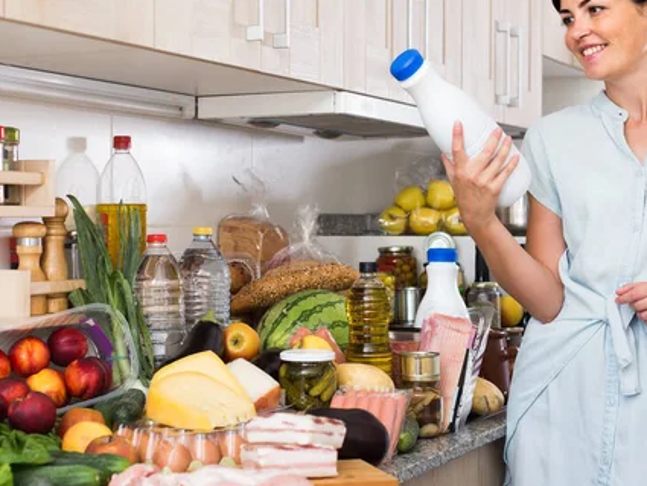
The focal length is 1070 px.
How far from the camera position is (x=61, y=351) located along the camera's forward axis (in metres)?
1.74

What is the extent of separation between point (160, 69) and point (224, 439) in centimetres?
69

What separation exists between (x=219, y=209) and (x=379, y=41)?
1.79 ft

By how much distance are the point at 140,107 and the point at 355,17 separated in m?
0.46

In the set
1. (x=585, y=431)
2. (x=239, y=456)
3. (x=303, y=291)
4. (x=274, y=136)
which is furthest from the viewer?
(x=274, y=136)

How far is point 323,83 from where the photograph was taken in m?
1.99

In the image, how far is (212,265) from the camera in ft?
6.98

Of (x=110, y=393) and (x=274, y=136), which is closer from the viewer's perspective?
(x=110, y=393)

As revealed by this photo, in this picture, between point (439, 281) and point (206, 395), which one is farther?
point (439, 281)

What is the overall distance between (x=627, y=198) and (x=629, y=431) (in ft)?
1.32

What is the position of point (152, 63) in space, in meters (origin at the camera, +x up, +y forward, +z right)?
(0.29, 1.75, -0.28)

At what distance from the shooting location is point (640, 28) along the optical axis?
1.83 m

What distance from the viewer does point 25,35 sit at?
1.48 meters

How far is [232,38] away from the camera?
175 cm

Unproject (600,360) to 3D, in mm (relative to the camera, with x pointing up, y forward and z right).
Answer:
(-205, 1860, 484)

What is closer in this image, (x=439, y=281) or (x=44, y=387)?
(x=44, y=387)

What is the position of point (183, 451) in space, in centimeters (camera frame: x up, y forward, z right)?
(-27, 140, -18)

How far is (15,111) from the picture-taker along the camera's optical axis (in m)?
1.86

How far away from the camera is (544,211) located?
195 centimetres

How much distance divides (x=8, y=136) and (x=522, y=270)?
88 cm

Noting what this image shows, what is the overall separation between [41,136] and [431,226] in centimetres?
128

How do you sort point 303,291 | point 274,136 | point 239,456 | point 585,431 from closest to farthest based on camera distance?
point 239,456, point 585,431, point 303,291, point 274,136

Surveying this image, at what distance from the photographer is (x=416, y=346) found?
2.05 m
